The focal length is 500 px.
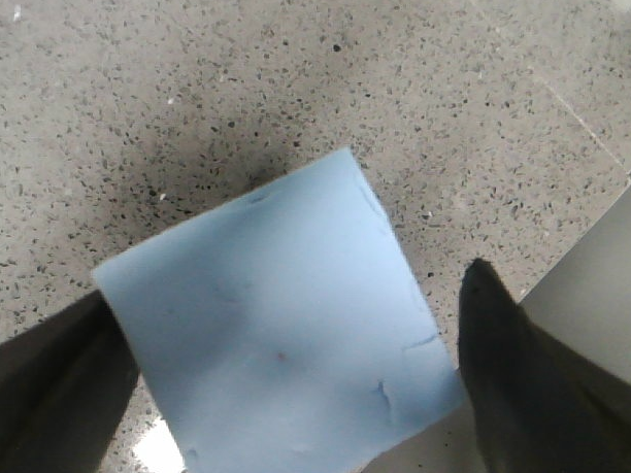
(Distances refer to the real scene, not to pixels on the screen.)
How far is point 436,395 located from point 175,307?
0.055m

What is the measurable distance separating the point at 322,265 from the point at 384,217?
0.017m

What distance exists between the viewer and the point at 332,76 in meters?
0.224

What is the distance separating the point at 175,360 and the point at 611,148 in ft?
0.752

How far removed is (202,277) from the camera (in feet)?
0.315

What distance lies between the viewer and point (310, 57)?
22.3cm

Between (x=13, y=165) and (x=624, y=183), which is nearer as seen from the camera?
(x=13, y=165)

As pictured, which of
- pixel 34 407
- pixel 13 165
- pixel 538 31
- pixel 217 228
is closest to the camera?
pixel 34 407

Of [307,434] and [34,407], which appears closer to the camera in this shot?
[34,407]

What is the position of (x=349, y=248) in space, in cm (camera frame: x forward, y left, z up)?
(10.2, -0.7, -0.2)

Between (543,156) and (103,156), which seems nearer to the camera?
(103,156)

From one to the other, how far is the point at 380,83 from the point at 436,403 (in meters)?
0.160

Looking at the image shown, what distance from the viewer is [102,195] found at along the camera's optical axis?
21.3cm

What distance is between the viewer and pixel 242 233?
9.9 cm

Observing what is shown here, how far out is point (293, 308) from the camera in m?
0.099

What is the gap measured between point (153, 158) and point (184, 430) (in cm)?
14.4

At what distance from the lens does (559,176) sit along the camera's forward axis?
23.7cm

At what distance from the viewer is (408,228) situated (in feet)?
0.750

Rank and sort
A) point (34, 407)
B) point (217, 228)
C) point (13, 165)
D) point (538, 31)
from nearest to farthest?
point (34, 407) → point (217, 228) → point (13, 165) → point (538, 31)

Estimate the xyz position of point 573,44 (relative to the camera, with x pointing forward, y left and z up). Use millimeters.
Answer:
(238, -122, 91)

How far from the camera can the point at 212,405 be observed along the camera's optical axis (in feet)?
0.320

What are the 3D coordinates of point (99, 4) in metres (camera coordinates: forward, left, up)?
(0.213, 0.092, 0.099)

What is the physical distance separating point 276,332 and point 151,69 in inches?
6.32
